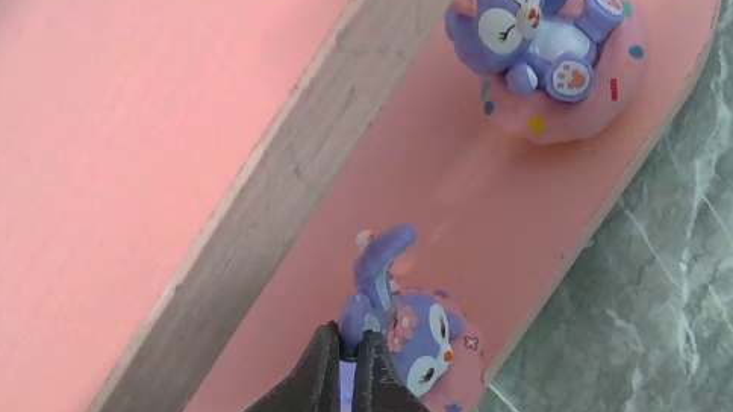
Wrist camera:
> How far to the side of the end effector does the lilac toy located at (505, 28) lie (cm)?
Right: 4.5 centimeters
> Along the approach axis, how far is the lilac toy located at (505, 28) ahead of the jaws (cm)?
10.2 centimeters
